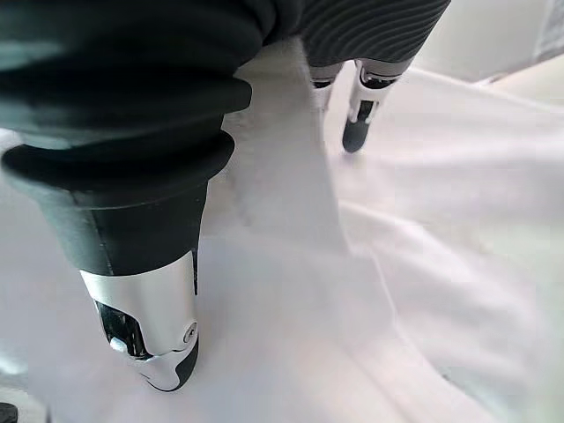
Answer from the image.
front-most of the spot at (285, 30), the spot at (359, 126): the spot at (285, 30)
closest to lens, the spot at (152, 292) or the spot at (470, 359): the spot at (152, 292)
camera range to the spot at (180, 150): 0.06m
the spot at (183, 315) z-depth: 0.09m
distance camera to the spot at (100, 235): 0.07m
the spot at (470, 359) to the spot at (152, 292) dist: 0.17m
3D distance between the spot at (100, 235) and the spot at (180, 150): 0.03m
